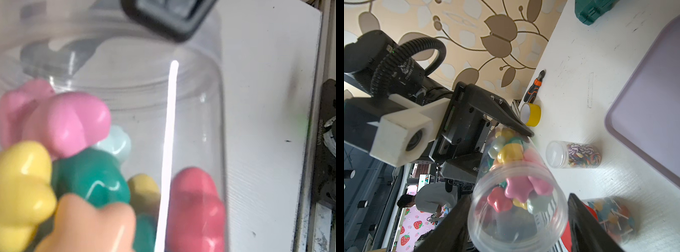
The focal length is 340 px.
> the depth at the surface at (325, 110)?
(1) 54.6 centimetres (2) 88.7 centimetres
1
> Tell me which of the surface at (325, 103) and the surface at (312, 202) is more distant from the lens.
(1) the surface at (325, 103) (2) the surface at (312, 202)
1
> Which is closer to where the photo was taken from, the surface at (293, 137) or the surface at (248, 216)?
(1) the surface at (248, 216) (2) the surface at (293, 137)
1
> At what distance from the camera does the surface at (326, 222) appear?
(1) 46.5 centimetres (2) 10.9 centimetres (3) 22.5 centimetres (4) 5.3 centimetres
1
> Say how far the surface at (325, 110) is from the surface at (293, 137).
(1) 14.7 centimetres (2) 7.2 centimetres (3) 1.7 centimetres (4) 3.5 centimetres
2
